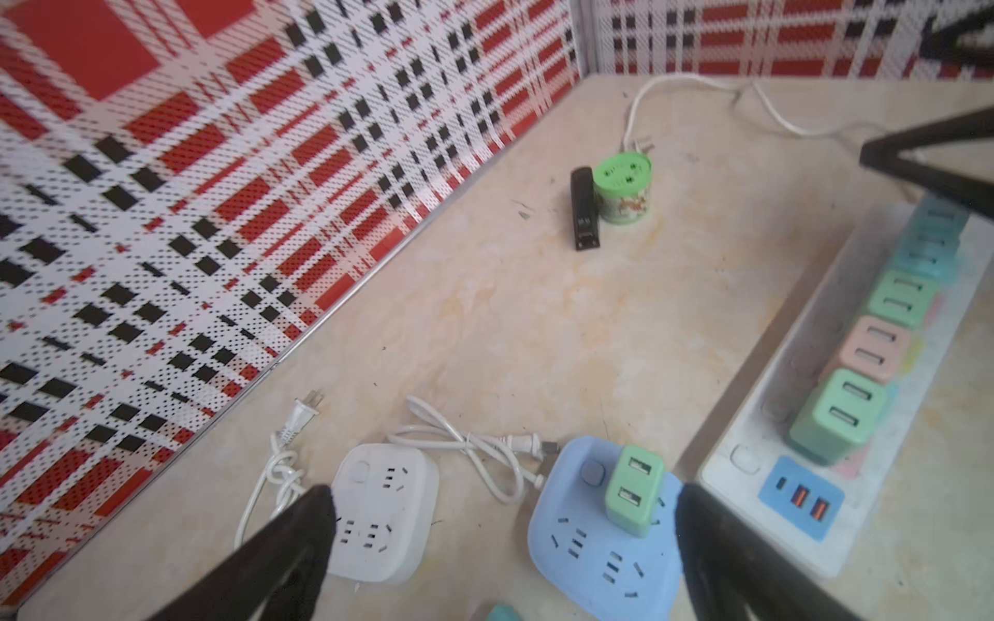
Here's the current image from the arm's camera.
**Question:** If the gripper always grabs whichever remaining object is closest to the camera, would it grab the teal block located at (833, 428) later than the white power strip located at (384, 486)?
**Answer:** no

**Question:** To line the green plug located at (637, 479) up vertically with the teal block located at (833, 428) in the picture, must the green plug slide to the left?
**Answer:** no

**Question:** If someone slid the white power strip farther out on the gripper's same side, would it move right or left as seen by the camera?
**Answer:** left

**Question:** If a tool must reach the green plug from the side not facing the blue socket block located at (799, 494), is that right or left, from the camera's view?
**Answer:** left

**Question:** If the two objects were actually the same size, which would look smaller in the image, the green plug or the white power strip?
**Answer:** the white power strip

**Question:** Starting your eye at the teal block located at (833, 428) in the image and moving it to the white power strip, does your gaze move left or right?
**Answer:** left

